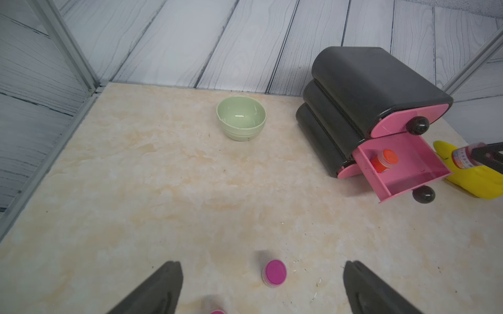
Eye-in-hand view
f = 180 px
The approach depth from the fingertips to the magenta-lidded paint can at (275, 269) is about 9.8 cm.
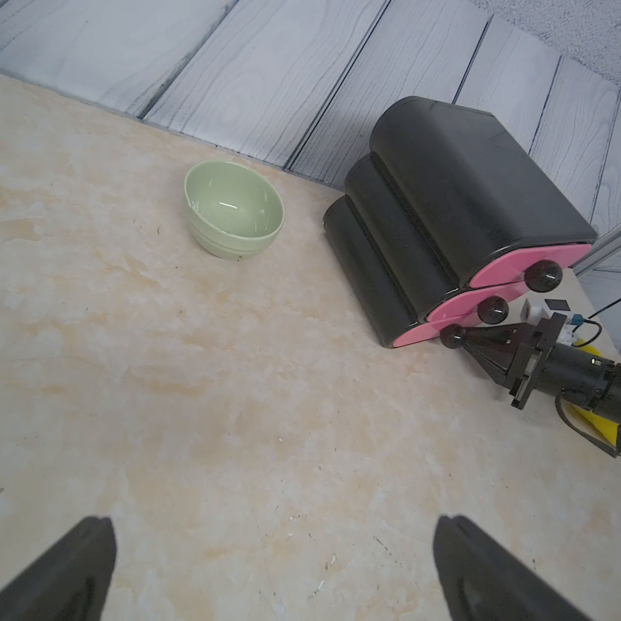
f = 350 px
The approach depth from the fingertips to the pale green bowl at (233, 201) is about 36.7 cm.
